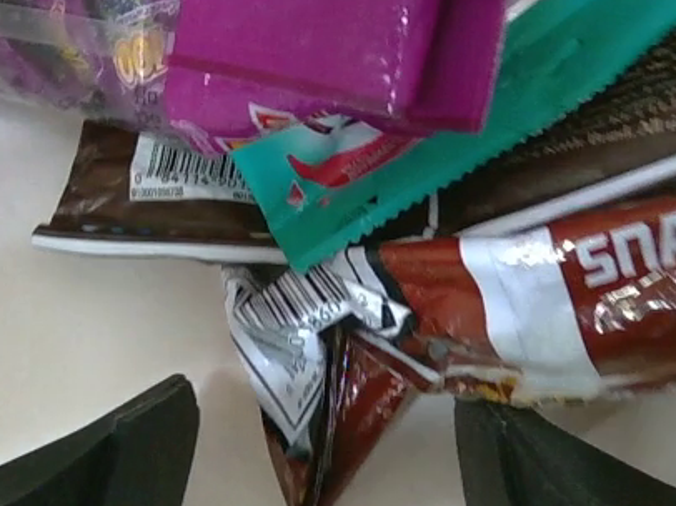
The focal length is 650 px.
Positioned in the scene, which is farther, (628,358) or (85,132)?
(85,132)

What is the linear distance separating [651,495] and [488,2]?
0.07m

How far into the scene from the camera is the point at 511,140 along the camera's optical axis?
0.372ft

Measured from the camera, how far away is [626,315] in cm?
9.9

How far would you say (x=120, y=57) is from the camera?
12.8 cm

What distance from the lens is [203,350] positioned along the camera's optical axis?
0.15 meters

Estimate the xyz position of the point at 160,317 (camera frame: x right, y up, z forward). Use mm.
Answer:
(-42, -15, 155)

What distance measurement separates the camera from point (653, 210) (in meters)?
0.10

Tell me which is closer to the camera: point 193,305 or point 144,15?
point 144,15

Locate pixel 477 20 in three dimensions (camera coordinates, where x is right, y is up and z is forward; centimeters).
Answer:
(2.1, 3.5, 10.1)

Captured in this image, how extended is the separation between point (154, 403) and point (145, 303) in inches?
1.60

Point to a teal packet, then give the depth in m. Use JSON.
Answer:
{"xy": [566, 57], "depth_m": 0.112}

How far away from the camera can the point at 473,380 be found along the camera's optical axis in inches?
4.69

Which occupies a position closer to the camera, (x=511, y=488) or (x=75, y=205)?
(x=511, y=488)

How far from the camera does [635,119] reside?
111mm

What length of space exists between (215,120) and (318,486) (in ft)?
0.25

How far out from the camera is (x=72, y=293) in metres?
0.16

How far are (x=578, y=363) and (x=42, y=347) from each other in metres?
0.12

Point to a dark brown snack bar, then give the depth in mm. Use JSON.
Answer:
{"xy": [651, 282], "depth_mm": 97}
